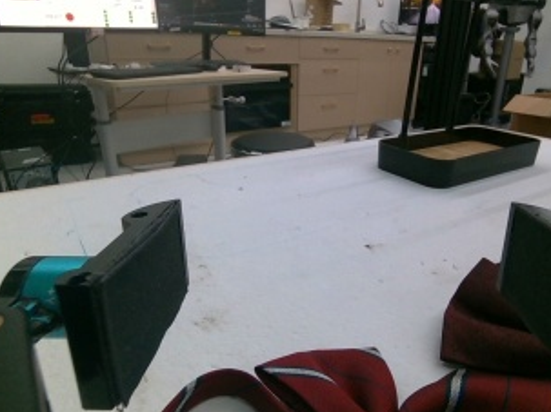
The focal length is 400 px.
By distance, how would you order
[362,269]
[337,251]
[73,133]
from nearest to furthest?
1. [362,269]
2. [337,251]
3. [73,133]

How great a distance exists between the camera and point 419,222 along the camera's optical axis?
0.317 metres

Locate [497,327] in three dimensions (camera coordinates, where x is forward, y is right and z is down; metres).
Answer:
(0.172, 0.101, 0.055)

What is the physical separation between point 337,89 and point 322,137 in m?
0.390

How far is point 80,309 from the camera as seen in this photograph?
0.209 feet

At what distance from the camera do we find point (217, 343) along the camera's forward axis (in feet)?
0.630

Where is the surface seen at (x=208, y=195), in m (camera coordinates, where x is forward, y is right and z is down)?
(0.372, -0.062, -0.010)

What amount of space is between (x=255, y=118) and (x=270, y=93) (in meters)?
0.212

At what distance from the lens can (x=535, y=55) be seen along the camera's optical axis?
135.28 inches

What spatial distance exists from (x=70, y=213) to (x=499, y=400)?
0.324m

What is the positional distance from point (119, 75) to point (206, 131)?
757 mm

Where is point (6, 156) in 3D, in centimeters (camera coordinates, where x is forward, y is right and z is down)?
(158.8, -103.4, -19.0)

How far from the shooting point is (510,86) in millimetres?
3521

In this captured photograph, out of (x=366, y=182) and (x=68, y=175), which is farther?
(x=68, y=175)

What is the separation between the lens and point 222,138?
2.091 metres

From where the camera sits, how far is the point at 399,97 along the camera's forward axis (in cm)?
345.9

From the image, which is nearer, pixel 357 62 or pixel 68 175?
pixel 68 175

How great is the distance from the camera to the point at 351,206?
0.347m

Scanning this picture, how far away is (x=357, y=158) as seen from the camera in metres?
0.489

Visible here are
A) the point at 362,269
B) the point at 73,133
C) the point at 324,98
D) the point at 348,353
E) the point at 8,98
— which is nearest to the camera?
the point at 348,353

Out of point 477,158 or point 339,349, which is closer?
point 339,349

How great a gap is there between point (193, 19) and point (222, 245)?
179.4 centimetres

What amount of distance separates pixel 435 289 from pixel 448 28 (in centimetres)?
239.6
